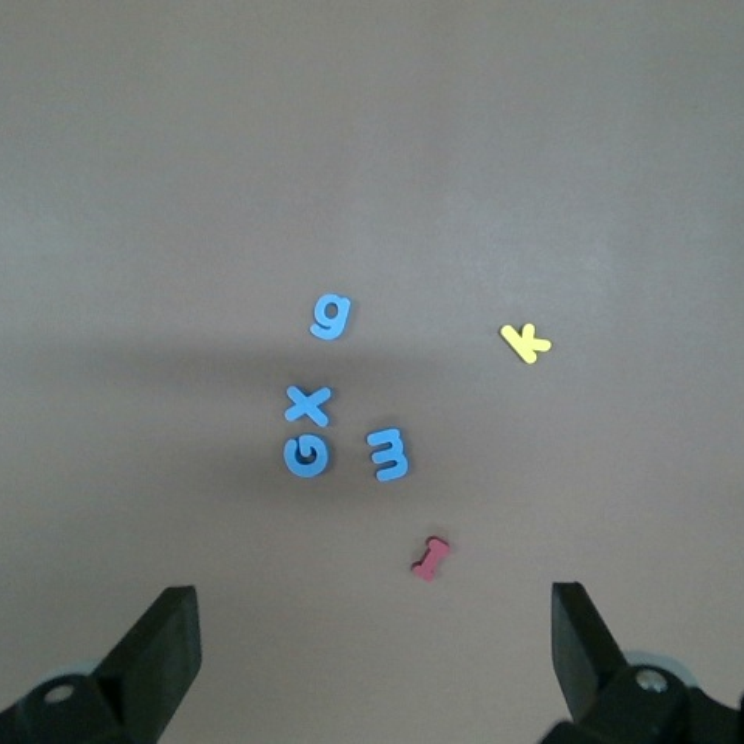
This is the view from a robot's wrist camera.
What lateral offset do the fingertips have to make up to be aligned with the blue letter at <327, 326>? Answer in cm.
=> 4.9 cm to the left
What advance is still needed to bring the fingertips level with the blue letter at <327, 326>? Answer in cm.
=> roughly 27.1 cm
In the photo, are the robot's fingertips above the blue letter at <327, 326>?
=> no
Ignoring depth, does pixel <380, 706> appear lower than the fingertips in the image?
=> yes
